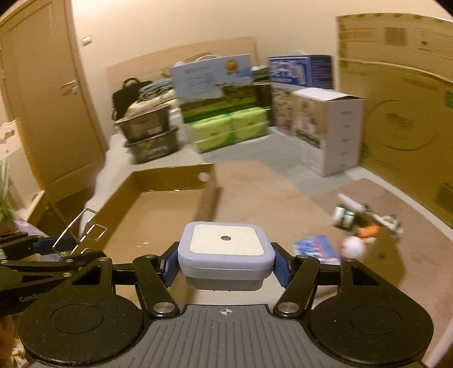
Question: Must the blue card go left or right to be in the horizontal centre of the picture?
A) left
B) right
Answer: A)

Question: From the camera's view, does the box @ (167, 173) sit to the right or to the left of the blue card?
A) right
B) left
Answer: B)

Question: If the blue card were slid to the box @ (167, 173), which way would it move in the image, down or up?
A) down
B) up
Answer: B)

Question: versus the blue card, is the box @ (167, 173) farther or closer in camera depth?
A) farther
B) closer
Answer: A)

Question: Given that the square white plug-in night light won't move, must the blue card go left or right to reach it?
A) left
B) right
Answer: A)

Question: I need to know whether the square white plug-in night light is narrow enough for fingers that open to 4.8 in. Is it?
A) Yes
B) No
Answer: A)

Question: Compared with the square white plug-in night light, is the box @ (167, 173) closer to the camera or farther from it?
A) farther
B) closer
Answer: A)

